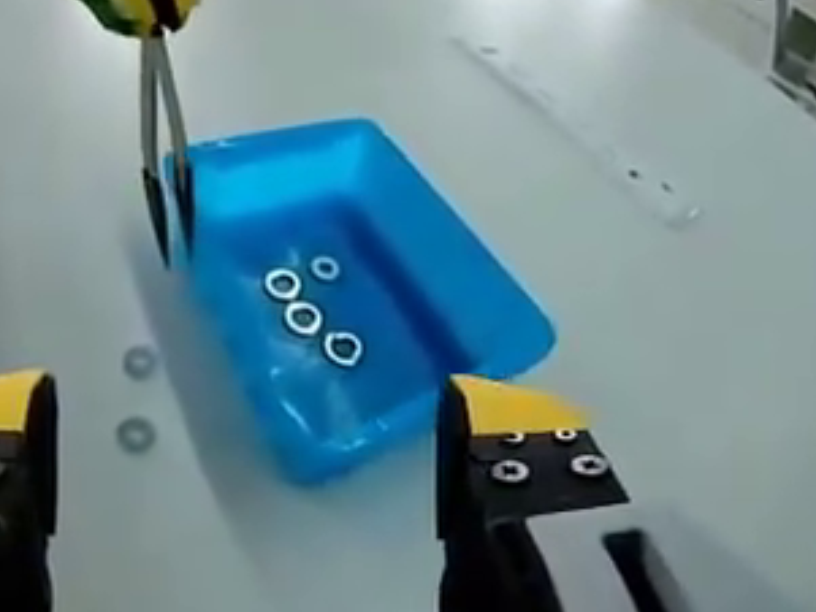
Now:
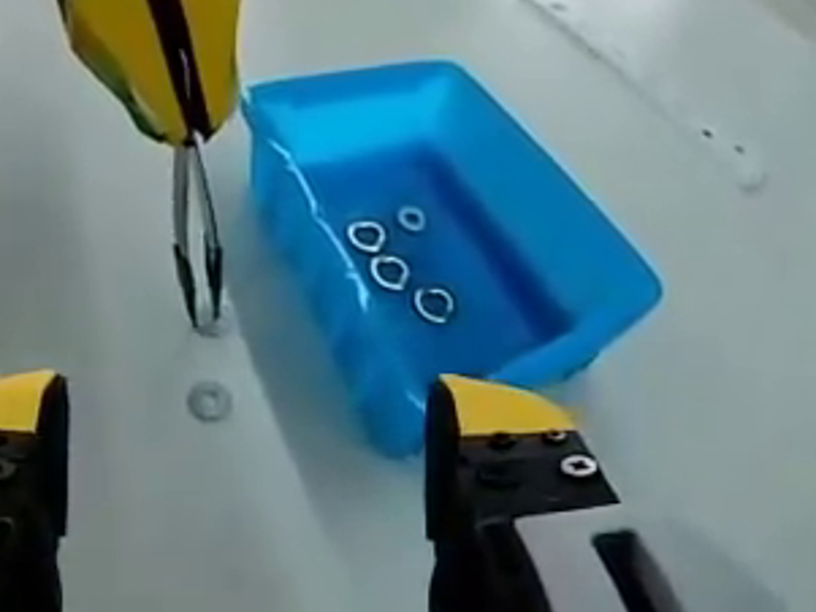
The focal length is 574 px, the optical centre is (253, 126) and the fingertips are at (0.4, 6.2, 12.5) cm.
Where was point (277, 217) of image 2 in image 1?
[199, 269]
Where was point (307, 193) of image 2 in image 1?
[228, 246]
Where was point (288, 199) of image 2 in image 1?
[210, 251]
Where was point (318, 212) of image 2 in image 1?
[237, 263]
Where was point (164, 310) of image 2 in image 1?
[98, 346]
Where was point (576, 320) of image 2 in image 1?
[477, 363]
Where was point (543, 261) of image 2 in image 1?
[448, 306]
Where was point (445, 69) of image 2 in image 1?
[361, 126]
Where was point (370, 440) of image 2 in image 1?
[281, 472]
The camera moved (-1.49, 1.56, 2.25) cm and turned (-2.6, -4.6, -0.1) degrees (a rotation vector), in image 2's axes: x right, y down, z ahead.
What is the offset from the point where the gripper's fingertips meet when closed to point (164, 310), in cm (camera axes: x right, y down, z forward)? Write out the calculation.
Same point in image 1: (98, 346)
Lens distortion: too large to triangulate
Estimated depth ≈ 22.3 cm
Right of the camera ≈ -3.6 cm
Down from the camera ≈ 7.5 cm
Offset = (right, down, depth) - fingertips = (-3.6, 7.5, 22.3) - (0.4, 6.2, 12.5) = (-4.0, 1.3, 9.8) cm
Is that point where the fingertips would close? no
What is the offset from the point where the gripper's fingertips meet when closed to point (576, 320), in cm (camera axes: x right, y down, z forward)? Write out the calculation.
Same point in image 1: (477, 363)
Lens distortion: too large to triangulate
Estimated depth ≈ 21.1 cm
Right of the camera ≈ 14.0 cm
Down from the camera ≈ 8.5 cm
Offset = (right, down, depth) - fingertips = (14.0, 8.5, 21.1) - (0.4, 6.2, 12.5) = (13.6, 2.3, 8.6) cm
Is that point where the fingertips would close? no
